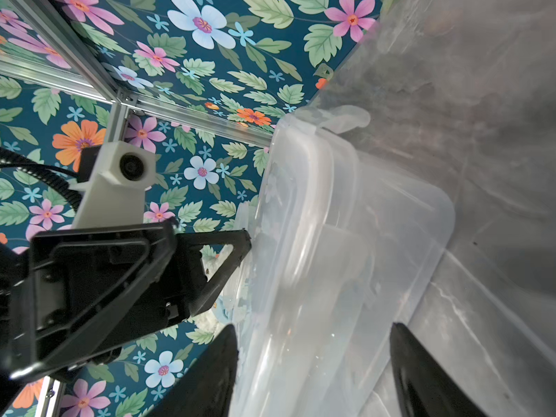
1. What distance is point (488, 388) from the camera at? Roughly is fine. Answer in a sentence.
In this image, the depth of point (488, 388) is roughly 8 cm.
2. distance from camera to point (118, 61)? Roughly is fine. Answer in a sentence.
Point (118, 61) has a depth from the camera of 48 cm.
3. How far is point (521, 195) from where the picture was taken? Roughly is fine. Answer in a sentence.
Along the camera's viewing axis, point (521, 195) is 8 cm out.
4. Not the pixel distance, the real one: how far is point (517, 218) from point (118, 61)? Roughly is fine. Answer in a sentence.
Point (517, 218) and point (118, 61) sit about 62 cm from each other.
